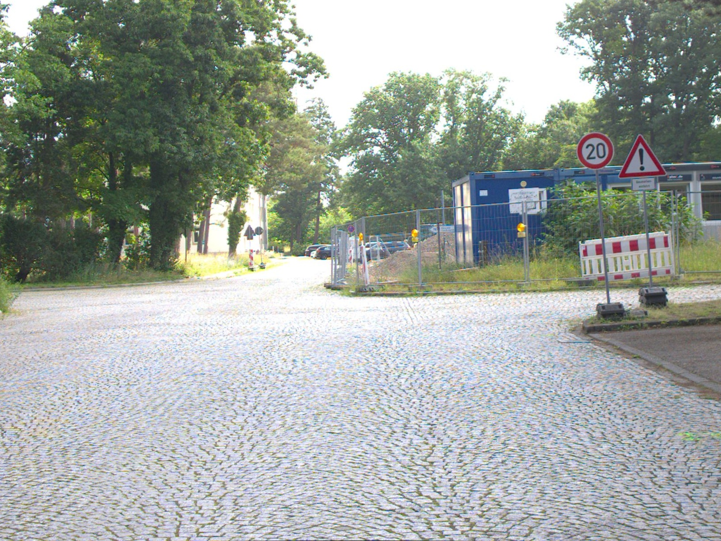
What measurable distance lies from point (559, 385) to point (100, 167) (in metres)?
59.9

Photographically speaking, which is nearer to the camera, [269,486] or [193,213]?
[269,486]

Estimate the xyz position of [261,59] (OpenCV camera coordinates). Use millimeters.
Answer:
(-4713, -9948, 73189)

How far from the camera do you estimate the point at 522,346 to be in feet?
71.5

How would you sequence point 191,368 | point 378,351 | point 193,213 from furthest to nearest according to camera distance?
1. point 193,213
2. point 378,351
3. point 191,368

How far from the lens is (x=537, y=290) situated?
35.2 meters

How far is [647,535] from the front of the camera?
8.00m

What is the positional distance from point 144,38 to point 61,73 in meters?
4.98

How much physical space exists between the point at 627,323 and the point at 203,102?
165ft

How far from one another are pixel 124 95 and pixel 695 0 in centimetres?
4601

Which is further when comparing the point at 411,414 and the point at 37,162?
the point at 37,162

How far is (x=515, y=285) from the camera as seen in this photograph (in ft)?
124

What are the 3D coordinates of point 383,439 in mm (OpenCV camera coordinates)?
(176, 1273, 11696)

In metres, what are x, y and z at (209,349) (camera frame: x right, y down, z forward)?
(-2.10, 1.09, 21.48)

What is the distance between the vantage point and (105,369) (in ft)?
60.2

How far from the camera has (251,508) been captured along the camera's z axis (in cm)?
877

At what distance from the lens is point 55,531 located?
26.5 ft

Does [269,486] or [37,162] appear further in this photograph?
[37,162]

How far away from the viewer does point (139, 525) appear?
27.3 ft

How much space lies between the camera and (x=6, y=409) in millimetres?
14047

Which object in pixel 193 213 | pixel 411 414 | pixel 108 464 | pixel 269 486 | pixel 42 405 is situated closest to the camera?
pixel 269 486

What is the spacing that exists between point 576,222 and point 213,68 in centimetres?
3229

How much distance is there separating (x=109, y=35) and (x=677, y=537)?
65.4m
